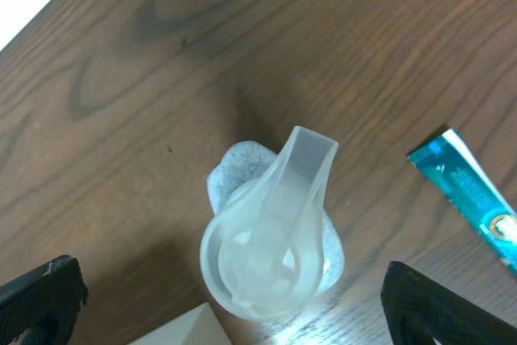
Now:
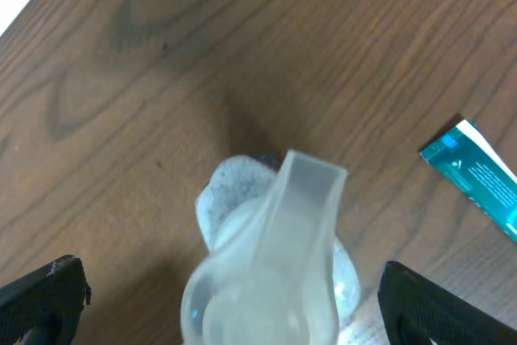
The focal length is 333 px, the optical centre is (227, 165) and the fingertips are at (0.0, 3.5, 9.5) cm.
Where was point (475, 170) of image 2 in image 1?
[456, 174]
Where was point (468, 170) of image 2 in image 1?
[450, 174]
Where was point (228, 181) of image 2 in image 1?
[238, 161]
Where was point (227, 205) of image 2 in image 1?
[235, 181]
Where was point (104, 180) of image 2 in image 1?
[118, 161]
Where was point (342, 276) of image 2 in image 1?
[329, 252]
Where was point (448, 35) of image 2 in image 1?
[441, 52]
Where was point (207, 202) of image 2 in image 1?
[218, 177]
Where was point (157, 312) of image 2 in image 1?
[158, 286]
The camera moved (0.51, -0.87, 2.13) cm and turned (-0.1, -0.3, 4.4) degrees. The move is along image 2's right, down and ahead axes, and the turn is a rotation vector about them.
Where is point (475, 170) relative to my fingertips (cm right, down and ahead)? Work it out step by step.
In image 1: (456, 174)
Lens distortion: small
Corrected for the turn = (456, 174) rotated by (0.1, 0.3, -4.4) degrees = (459, 156)
Parallax in x = 459 - 475 = -16 px
Pixels from centre = 459 - 227 = 232 px
Depth = (focal length * move right - pixels from centre * move ahead) / parallax = (333 * 0.51 - 232 * 2.13) / (-16) = (169.83 - 494.16) / (-16) = -324.33 / (-16) = 20.3 cm
Right of the camera ≈ 15.3 cm
Down from the camera ≈ 0.3 cm
From the fingertips = (right, down, depth) - fingertips = (15.3, 0.3, 20.3) - (0.0, 3.5, 9.5) = (15.3, -3.2, 10.8) cm
Between the fingers? no
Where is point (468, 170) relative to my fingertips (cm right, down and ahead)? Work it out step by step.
In image 1: (450, 174)
Lens distortion: small
Corrected for the turn = (450, 174) rotated by (0.1, 0.3, -4.4) degrees = (453, 156)
Parallax in x = 453 - 468 = -15 px
Pixels from centre = 453 - 227 = 226 px
Depth = (focal length * move right - pixels from centre * move ahead) / parallax = (333 * 0.51 - 226 * 2.13) / (-15) = (169.83 - 481.38) / (-15) = -311.55 / (-15) = 20.8 cm
Right of the camera ≈ 15.3 cm
Down from the camera ≈ 0.3 cm
From the fingertips = (right, down, depth) - fingertips = (15.3, 0.3, 20.8) - (0.0, 3.5, 9.5) = (15.3, -3.2, 11.3) cm
Between the fingers? no
